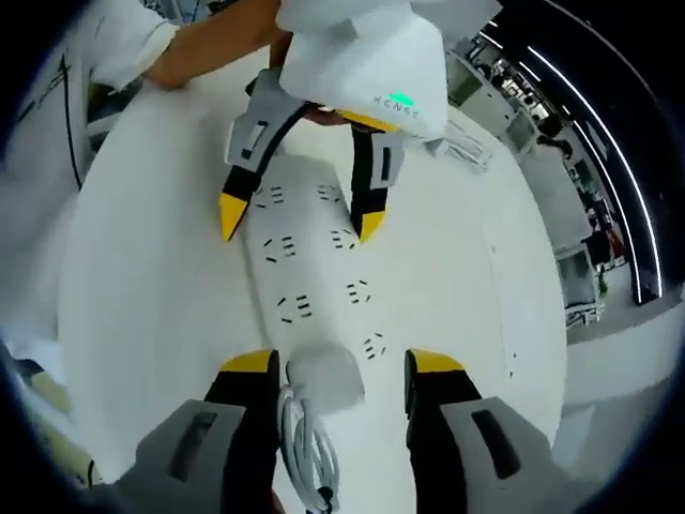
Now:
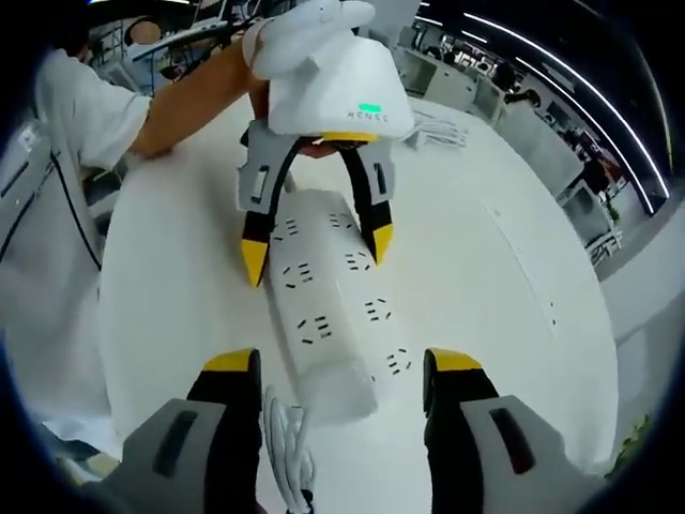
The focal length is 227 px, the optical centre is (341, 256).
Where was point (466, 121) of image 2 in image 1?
[493, 146]
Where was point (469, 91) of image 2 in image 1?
[506, 119]
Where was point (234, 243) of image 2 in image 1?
[214, 198]
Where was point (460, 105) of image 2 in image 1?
[493, 128]
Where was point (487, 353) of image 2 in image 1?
hidden
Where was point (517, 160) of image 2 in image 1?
[530, 200]
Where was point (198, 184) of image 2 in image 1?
[199, 126]
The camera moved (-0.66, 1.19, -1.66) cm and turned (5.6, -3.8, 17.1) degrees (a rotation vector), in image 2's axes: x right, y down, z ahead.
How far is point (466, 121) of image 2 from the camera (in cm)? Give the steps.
Same point in image 1: (493, 146)
Lens distortion: too large to triangulate
Depth by eye ≈ 61.6 cm
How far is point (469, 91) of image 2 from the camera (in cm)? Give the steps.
Same point in image 1: (506, 119)
Lens distortion: too large to triangulate
Depth by eye ≈ 177.8 cm
